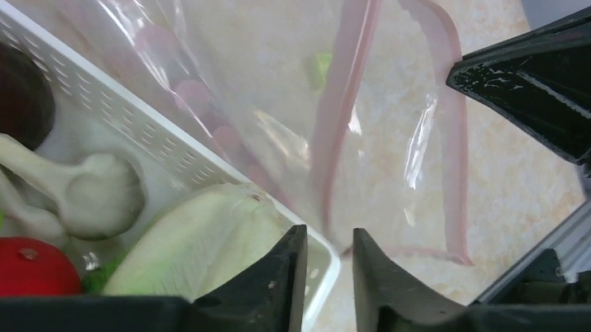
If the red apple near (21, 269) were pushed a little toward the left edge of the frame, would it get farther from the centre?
Yes

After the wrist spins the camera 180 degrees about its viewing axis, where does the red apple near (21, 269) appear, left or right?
Right

